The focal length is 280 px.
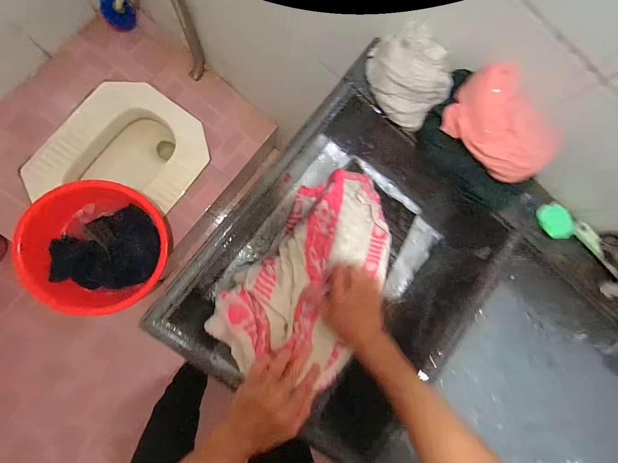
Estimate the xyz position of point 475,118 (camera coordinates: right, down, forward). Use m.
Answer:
(0.221, -0.150, 0.369)

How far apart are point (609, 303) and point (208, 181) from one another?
3.372 ft

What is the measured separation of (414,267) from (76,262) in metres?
0.940

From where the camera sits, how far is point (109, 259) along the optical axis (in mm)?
845

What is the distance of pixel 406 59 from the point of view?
0.378m

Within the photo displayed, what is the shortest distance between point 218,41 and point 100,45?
37.7cm

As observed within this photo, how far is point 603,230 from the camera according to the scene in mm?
458

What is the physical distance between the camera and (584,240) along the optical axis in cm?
48.3

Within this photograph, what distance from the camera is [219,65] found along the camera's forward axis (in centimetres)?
95.0

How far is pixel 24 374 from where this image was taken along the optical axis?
107.9cm

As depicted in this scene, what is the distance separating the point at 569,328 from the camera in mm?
495

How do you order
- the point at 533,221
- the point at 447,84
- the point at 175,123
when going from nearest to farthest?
the point at 447,84
the point at 533,221
the point at 175,123

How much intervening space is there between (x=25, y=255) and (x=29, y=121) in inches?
18.89

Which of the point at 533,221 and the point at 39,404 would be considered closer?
the point at 533,221

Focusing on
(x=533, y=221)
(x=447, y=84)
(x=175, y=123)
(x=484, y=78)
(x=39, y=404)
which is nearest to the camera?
(x=484, y=78)

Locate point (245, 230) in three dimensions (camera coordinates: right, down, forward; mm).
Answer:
(-127, -1, 554)

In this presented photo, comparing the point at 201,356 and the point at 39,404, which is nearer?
the point at 201,356

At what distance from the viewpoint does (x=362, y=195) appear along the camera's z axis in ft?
1.766

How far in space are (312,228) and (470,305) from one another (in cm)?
28.8

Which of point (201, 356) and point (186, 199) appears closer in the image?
point (201, 356)

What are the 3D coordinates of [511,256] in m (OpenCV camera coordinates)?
(0.347, 0.044, 0.475)

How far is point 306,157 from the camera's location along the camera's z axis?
0.594 metres

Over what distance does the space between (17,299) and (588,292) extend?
1.738 meters
